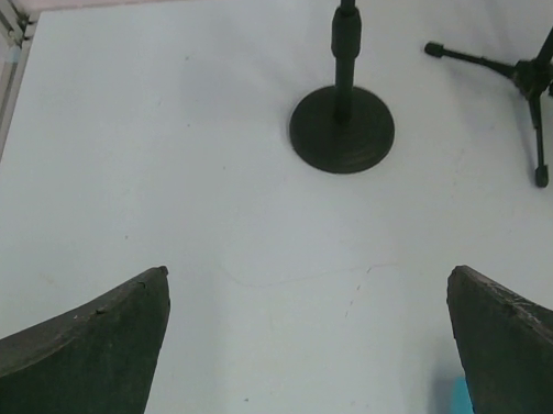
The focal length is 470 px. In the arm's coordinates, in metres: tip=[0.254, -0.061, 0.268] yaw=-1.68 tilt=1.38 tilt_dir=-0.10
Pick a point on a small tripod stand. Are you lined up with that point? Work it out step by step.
Small tripod stand: at (538, 78)
Where the gripper would land if lowered straight down: (320, 402)
Offset right in the picture ≈ 0.228 m
Offset up in the picture ≈ 0.309 m
Picture right, in the arm's axes = (cos(yaw), sin(yaw)) = (cos(-1.68), sin(-1.68)) = (-0.109, -0.994)
Picture up, in the arm's axes = (-sin(yaw), cos(yaw)) = (0.994, -0.109)
Move = offset right * picture right + offset up * picture up = 0.228 * (-0.109, -0.994) + 0.309 * (0.994, -0.109) = (0.282, -0.260) m
Target = tip + move = (0.254, -0.061) + (0.282, -0.260) = (0.536, -0.321) m
Distance to move = sqrt(0.282^2 + (-0.260)^2) = 0.384 m
Lined up (within 0.02 m)? 0.384 >= 0.02, so no
